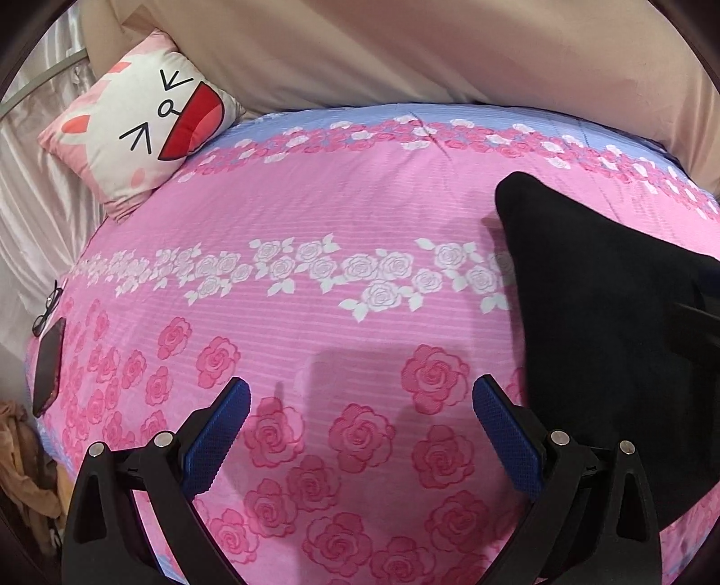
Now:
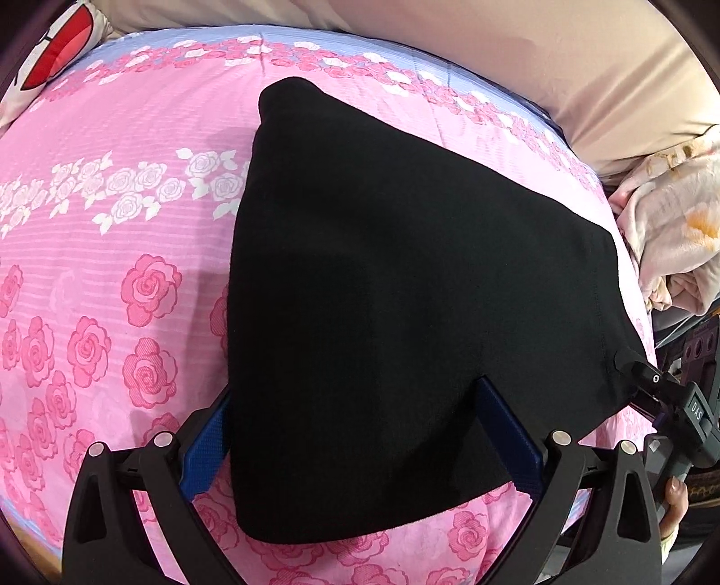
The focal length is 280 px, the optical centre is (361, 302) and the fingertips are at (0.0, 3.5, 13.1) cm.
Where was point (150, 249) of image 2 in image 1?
[426, 340]
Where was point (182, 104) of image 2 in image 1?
[389, 190]
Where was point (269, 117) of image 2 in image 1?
[516, 215]
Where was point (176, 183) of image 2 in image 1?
[430, 274]
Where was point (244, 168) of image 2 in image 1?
[490, 261]
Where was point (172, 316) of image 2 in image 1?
[464, 403]
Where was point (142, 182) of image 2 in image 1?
[390, 270]
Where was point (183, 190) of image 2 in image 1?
[441, 282]
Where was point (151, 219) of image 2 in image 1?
[418, 310]
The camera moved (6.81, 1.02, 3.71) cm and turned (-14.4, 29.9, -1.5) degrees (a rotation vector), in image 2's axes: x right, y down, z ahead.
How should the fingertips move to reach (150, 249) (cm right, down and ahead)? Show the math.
Same point in image 1: (426, 340)
Lens distortion: too large to triangulate
Depth by eye ≈ 11.7 cm
Right of the camera ≈ -11.4 cm
Down from the camera ≈ -2.9 cm
Offset = (right, down, depth) − fingertips = (-11.4, -2.9, 11.7) − (0.0, 3.5, 13.1) = (-11.4, -6.4, -1.4) cm
Would the fingertips close on that exact spot? no
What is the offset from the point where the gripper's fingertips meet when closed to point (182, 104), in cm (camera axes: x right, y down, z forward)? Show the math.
Same point in image 1: (389, 190)
Lens distortion: too large to triangulate
Depth by eye ≈ 16.0 cm
Right of the camera ≈ -15.8 cm
Down from the camera ≈ -17.5 cm
Offset = (right, down, depth) − fingertips = (-15.8, -17.5, 16.0) − (0.0, 3.5, 13.1) = (-15.8, -21.0, 2.9) cm
Would the fingertips close on that exact spot? no
